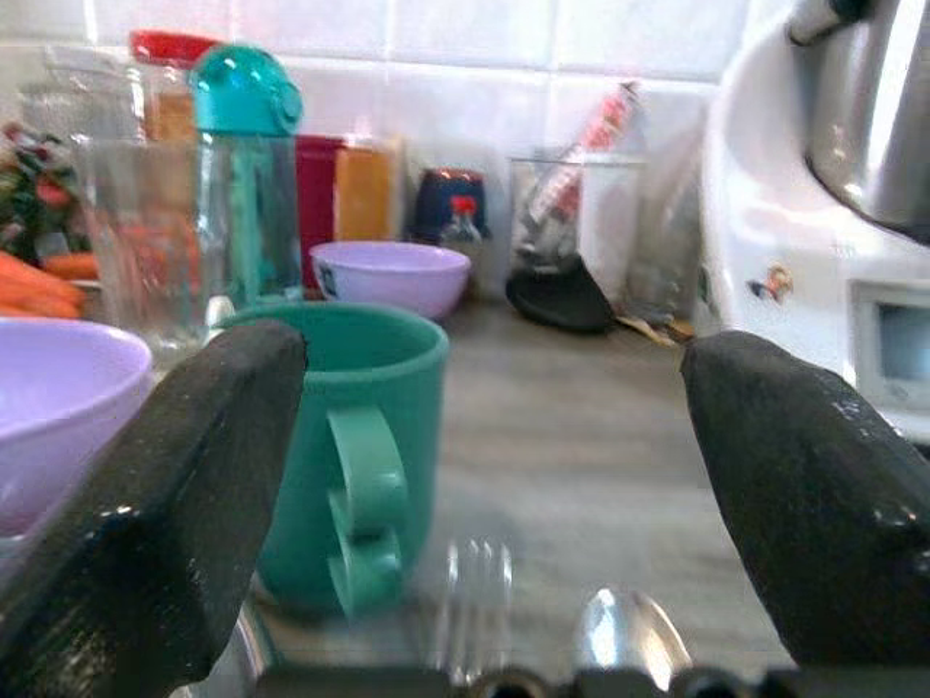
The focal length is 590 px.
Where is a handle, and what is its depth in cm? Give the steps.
Pixel: (369, 509)
Edges: (367, 406), (369, 605)
Size in pixels = sqrt((369 - 367)^2 + (605 - 406)^2) = 199 px
True size: about 5.6 cm
Depth = focal length * true size / size in pixels = 590 * 5.6 / 199 = 16.6 cm
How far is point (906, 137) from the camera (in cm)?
38.1
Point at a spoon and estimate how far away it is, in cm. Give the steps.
Pixel: (625, 631)
Edges: (579, 623), (685, 649)
Size in pixels = sqrt((685 - 579)^2 + (649 - 623)^2) = 109 px
True size: about 3.2 cm
Depth = focal length * true size / size in pixels = 590 * 3.2 / 109 = 17.3 cm
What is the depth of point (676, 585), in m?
0.218
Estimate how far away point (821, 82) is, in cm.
44.8
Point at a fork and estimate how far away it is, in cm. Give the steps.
Pixel: (472, 618)
Edges: (439, 608), (509, 617)
Size in pixels = sqrt((509 - 439)^2 + (617 - 608)^2) = 71 px
True size: about 2.4 cm
Depth = focal length * true size / size in pixels = 590 * 2.4 / 71 = 19.9 cm
